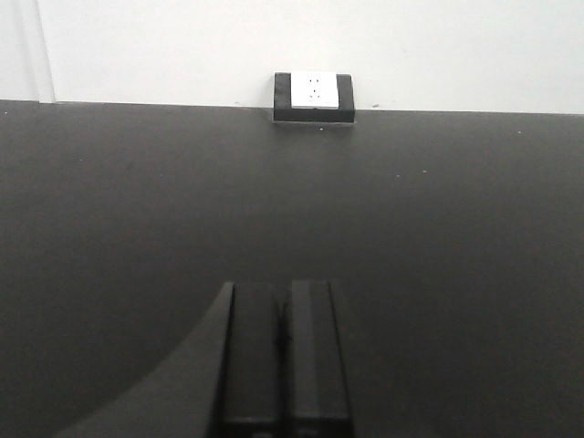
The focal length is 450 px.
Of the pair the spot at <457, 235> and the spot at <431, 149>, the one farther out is the spot at <431, 149>.
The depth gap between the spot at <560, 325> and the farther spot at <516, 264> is 2.9 in.
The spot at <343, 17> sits 32.0 in from the camera.
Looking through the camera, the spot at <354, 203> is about 20.9 in away.
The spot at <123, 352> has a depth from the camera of 12.5 in.
